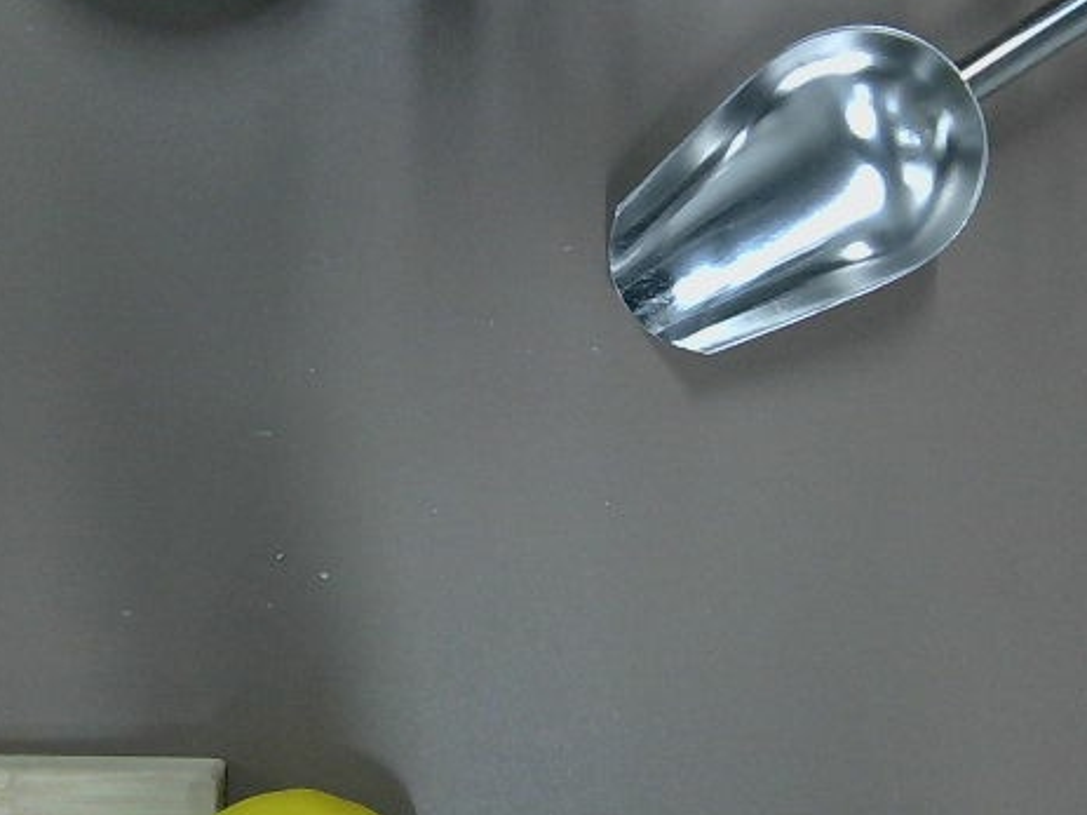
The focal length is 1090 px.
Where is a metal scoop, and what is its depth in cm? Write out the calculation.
Pixel: (836, 170)
Endpoints: (833, 30), (971, 214)
Apparent span = √((971 − 833)² + (214 − 30)²) = 230 px
True span ≈ 8.8 cm
Distance = focal length × true span / apparent span = 1090 × 8.8 / 230 = 41.7 cm
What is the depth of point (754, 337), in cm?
43.3
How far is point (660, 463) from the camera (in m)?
0.444
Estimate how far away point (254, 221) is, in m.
0.437
